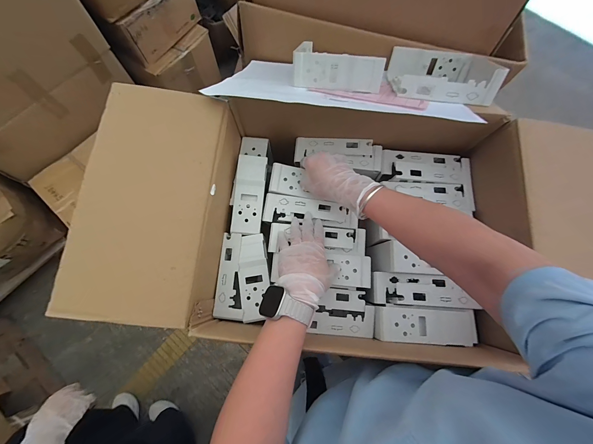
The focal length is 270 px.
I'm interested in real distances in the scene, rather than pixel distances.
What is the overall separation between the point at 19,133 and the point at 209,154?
996mm

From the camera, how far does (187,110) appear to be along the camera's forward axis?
412 millimetres

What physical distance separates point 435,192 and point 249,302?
38.5 centimetres

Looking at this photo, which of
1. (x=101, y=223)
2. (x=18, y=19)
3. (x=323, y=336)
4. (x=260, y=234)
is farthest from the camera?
(x=18, y=19)

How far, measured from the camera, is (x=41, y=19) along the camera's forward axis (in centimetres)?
78.4

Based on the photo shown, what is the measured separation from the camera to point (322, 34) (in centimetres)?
52.0

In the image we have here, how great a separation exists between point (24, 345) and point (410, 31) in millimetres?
1723

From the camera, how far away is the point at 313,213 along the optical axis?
48.1 centimetres

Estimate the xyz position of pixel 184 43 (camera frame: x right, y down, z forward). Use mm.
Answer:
(-486, -774, 1143)

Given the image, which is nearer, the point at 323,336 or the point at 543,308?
the point at 543,308

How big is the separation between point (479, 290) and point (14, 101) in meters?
1.33

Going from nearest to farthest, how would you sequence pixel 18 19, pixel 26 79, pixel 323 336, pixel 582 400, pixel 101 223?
pixel 582 400, pixel 101 223, pixel 323 336, pixel 18 19, pixel 26 79

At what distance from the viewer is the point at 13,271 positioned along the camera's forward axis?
105.4 cm

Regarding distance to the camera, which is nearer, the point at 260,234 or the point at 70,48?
the point at 260,234

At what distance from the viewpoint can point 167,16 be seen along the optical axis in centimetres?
103.8

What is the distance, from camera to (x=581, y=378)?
7.66 inches

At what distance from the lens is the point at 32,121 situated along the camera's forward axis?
91.6 cm

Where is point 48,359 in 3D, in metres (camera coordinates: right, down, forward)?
(-1.033, 0.573, 1.100)

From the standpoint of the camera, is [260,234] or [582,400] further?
[260,234]

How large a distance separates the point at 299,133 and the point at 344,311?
333 mm

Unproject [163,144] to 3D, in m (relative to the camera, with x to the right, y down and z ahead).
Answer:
(-0.198, -0.115, 0.393)

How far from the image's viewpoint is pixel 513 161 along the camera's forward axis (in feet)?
1.35

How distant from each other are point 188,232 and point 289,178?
7.90 inches
